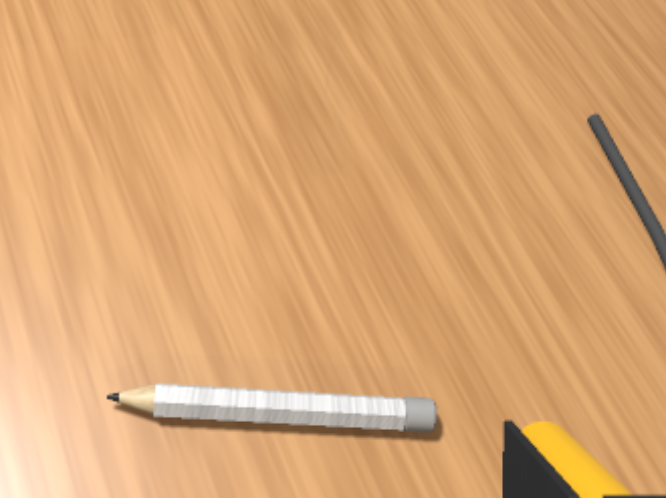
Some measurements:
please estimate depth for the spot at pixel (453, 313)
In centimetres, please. 28.6 cm.
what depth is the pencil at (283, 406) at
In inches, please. 9.8 in.
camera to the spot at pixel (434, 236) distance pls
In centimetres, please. 30.1 cm.
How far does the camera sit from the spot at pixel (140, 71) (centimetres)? 32.0 cm.
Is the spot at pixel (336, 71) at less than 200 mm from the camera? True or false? False.
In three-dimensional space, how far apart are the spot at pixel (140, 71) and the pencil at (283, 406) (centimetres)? 14.6 cm.
